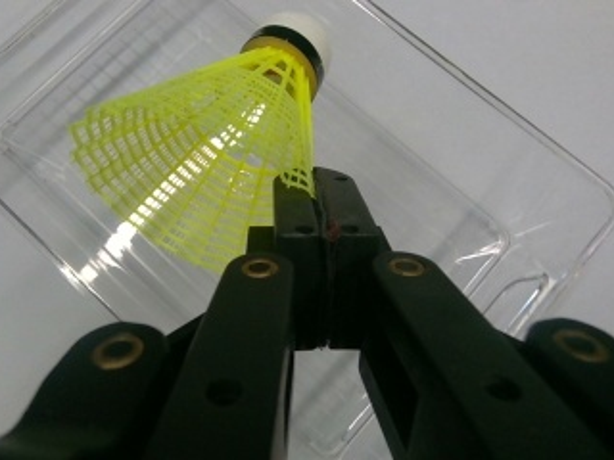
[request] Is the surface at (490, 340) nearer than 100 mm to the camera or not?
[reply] yes
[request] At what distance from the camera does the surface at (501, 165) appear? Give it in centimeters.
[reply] Approximately 23.6 cm.
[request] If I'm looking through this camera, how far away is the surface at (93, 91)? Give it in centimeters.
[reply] Looks like 23.2 cm.
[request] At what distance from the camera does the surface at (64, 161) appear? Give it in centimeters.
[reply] I'd say 22.4 cm.
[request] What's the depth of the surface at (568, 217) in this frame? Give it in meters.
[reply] It's 0.233 m away.
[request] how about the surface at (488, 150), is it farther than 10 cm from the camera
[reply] yes
